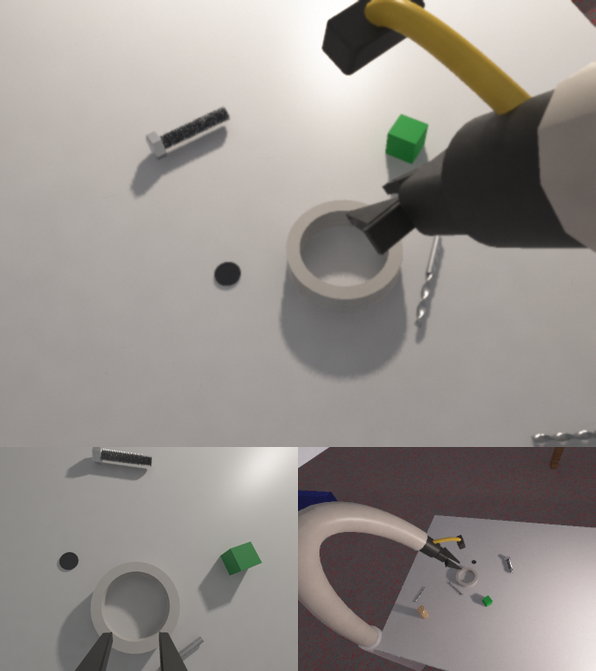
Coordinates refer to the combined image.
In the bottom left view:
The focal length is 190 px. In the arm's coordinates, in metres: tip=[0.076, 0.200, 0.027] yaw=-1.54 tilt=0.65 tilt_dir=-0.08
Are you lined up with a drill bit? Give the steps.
Drill bit: at (189, 648)
Going straight down, the gripper lands at: (135, 626)
Offset right in the image: about 0.062 m
Offset up in the image: about -0.024 m
Image right, in the arm's axes = (cos(yaw), sin(yaw)) = (cos(-1.54), sin(-1.54)) = (0.031, -1.000)
Image up, in the arm's axes = (-sin(yaw), cos(yaw)) = (1.000, 0.031)
Move = offset right * image right + offset up * image up = 0.062 * (0.031, -1.000) + (-0.024) * (1.000, 0.031) = (-0.022, -0.063) m
New position = tip + move = (0.076, 0.200) + (-0.022, -0.063) = (0.054, 0.137) m
Length of the move = sqrt((-0.022)^2 + (-0.063)^2) = 0.067 m
Lined up (within 0.02 m)? 0.067 >= 0.02, so no
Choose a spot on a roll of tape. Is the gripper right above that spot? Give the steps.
Roll of tape: at (106, 587)
Going straight down, the gripper lands at: (135, 626)
Offset right in the image: about -0.034 m
Offset up in the image: about 0.043 m
Image right, in the arm's axes = (cos(yaw), sin(yaw)) = (cos(-1.54), sin(-1.54)) = (0.031, -1.000)
Image up, in the arm's axes = (-sin(yaw), cos(yaw)) = (1.000, 0.031)
Move = offset right * image right + offset up * image up = -0.034 * (0.031, -1.000) + 0.043 * (1.000, 0.031) = (0.042, 0.035) m
New position = tip + move = (0.076, 0.200) + (0.042, 0.035) = (0.118, 0.235) m
Length of the move = sqrt(0.042^2 + 0.035^2) = 0.055 m
Lined up (within 0.02 m)? 0.055 >= 0.02, so no
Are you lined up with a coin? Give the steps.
Coin: at (69, 561)
Going straight down, the gripper lands at: (135, 626)
Offset right in the image: about -0.086 m
Offset up in the image: about 0.080 m
Image right, in the arm's axes = (cos(yaw), sin(yaw)) = (cos(-1.54), sin(-1.54)) = (0.031, -1.000)
Image up, in the arm's axes = (-sin(yaw), cos(yaw)) = (1.000, 0.031)
Move = offset right * image right + offset up * image up = -0.086 * (0.031, -1.000) + 0.080 * (1.000, 0.031) = (0.077, 0.088) m
New position = tip + move = (0.076, 0.200) + (0.077, 0.088) = (0.153, 0.288) m
Length of the move = sqrt(0.077^2 + 0.088^2) = 0.117 m
Lined up (within 0.02 m)? 0.117 >= 0.02, so no
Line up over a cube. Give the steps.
Cube: at (240, 558)
Going straight down, the gripper lands at: (135, 626)
Offset right in the image: about 0.126 m
Offset up in the image: about 0.078 m
Image right, in the arm's axes = (cos(yaw), sin(yaw)) = (cos(-1.54), sin(-1.54)) = (0.031, -1.000)
Image up, in the arm's axes = (-sin(yaw), cos(yaw)) = (1.000, 0.031)
Move = offset right * image right + offset up * image up = 0.126 * (0.031, -1.000) + 0.078 * (1.000, 0.031) = (0.082, -0.124) m
New position = tip + move = (0.076, 0.200) + (0.082, -0.124) = (0.158, 0.076) m
Length of the move = sqrt(0.082^2 + (-0.124)^2) = 0.149 m
Lined up before the move (within 0.02 m)? 0.149 >= 0.02, so no
